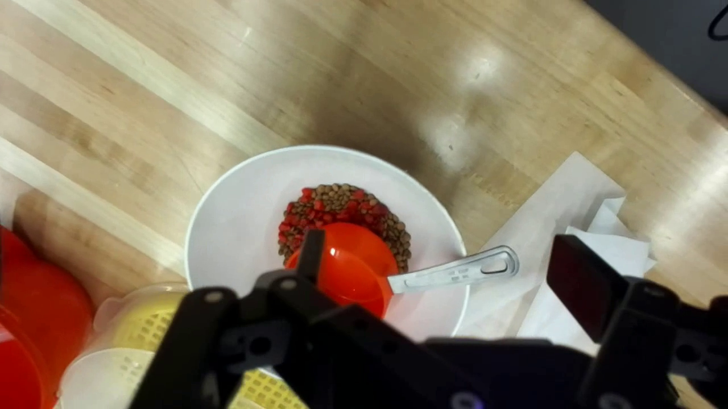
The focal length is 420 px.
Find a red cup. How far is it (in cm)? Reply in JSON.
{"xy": [357, 259], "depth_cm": 26.0}
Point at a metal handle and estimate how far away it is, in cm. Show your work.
Pixel: (463, 271)
Opposite edges: (389, 282), (518, 259)
Apparent span = sqrt((518 - 389)^2 + (282 - 259)^2) = 131 px
True span: about 7.6 cm
Distance = focal length * true span / apparent span = 420 * 7.6 / 131 = 24.4 cm
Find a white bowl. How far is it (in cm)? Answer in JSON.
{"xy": [231, 245], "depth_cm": 28.2}
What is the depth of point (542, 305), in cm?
31.2
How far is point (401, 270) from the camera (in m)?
0.30
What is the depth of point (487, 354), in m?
0.09
